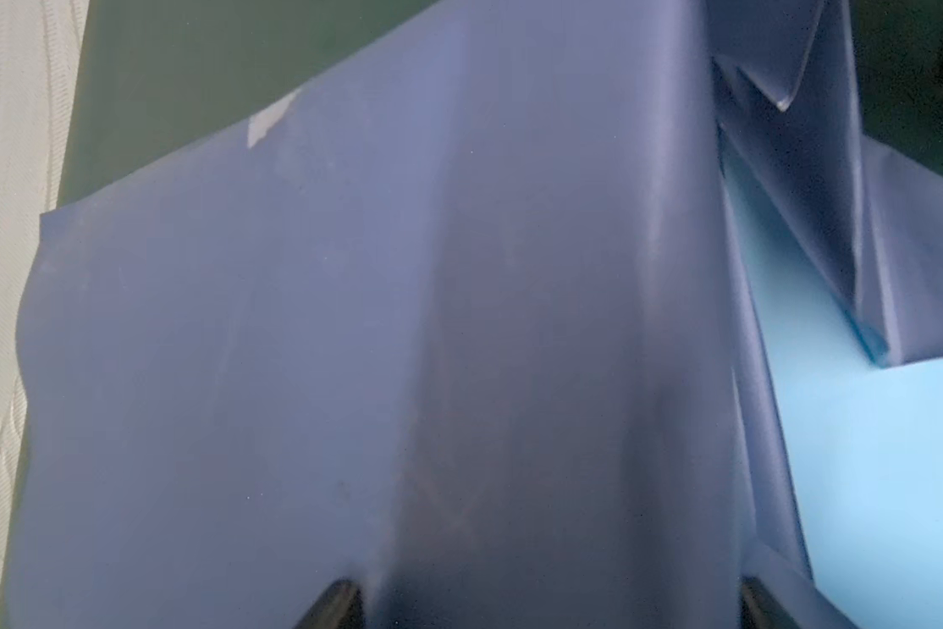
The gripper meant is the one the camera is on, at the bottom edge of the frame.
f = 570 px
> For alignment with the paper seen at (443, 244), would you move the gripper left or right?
left
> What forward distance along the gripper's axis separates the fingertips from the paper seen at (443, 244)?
approximately 2.4 centimetres
